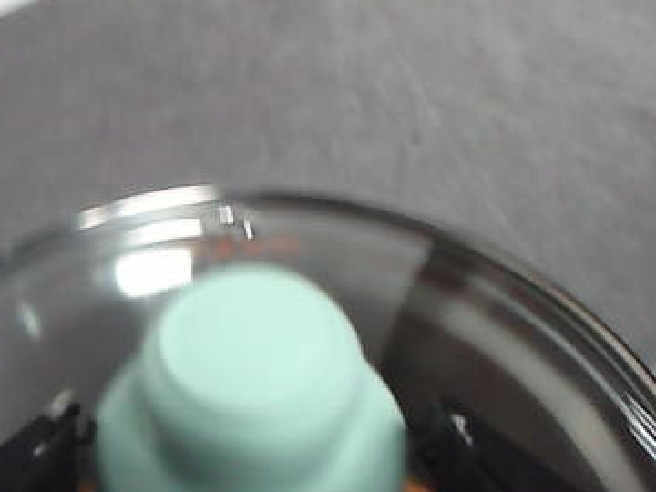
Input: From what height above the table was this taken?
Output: It's 271 millimetres up.
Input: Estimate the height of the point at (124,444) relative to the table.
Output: It's 166 millimetres up.
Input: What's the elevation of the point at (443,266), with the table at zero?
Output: It's 130 millimetres up.
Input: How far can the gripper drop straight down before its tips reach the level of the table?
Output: The drop is 161 millimetres.
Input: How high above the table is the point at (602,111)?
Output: It's 0 millimetres up.
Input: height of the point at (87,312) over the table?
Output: Its height is 126 millimetres.
